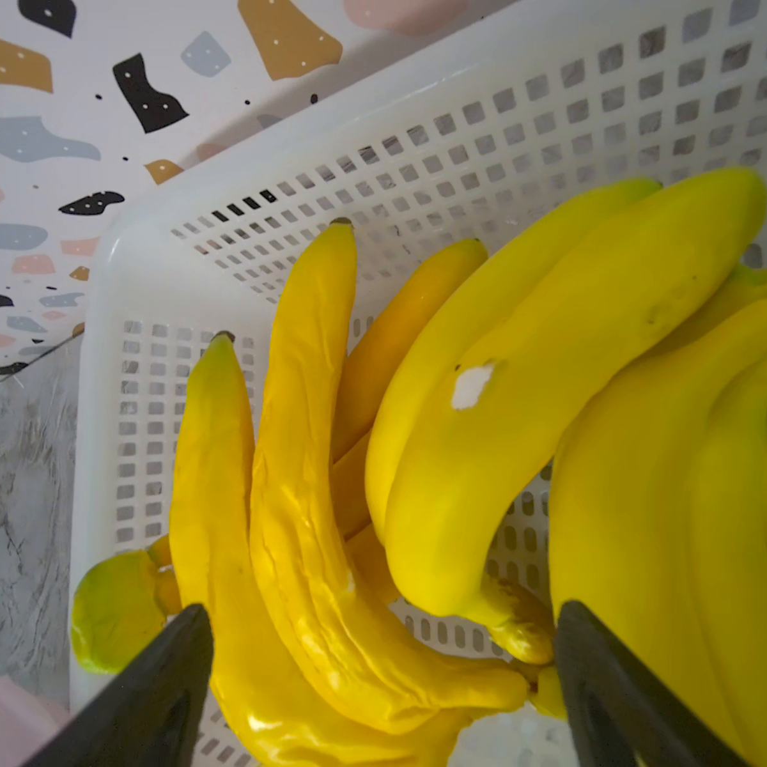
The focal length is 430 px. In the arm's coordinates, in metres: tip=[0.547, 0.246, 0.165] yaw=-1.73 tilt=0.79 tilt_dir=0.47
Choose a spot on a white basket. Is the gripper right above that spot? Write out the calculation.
White basket: at (153, 279)
Where the gripper would land: (462, 574)
Offset right in the picture ≈ -0.174 m
Offset up in the picture ≈ 0.121 m
Picture right, in the arm's axes = (cos(yaw), sin(yaw)) = (cos(-1.73), sin(-1.73)) = (-0.159, -0.987)
Picture up, in the arm's axes = (-sin(yaw), cos(yaw)) = (0.987, -0.159)
Move = offset right · picture right + offset up · picture up = -0.174 · (-0.159, -0.987) + 0.121 · (0.987, -0.159) = (0.147, 0.152) m
Target = tip + move = (0.547, 0.246) + (0.147, 0.152) = (0.694, 0.398) m
Length of the move = √(0.147² + 0.152²) = 0.211 m
Lined up (within 0.02 m)? 0.211 ≥ 0.02, so no
